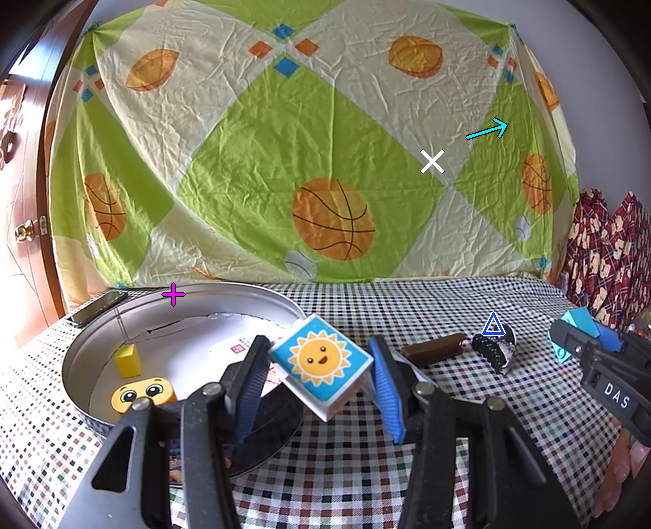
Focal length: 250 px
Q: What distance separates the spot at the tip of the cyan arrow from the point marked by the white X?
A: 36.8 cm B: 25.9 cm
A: B: 25.9 cm
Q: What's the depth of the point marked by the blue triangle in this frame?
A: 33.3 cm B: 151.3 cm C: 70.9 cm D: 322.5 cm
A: A: 33.3 cm
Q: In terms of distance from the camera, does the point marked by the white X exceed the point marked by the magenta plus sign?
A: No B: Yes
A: B: Yes
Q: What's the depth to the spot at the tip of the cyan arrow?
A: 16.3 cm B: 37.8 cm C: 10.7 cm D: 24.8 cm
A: B: 37.8 cm
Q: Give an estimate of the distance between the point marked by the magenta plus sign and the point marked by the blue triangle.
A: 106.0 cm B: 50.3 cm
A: B: 50.3 cm
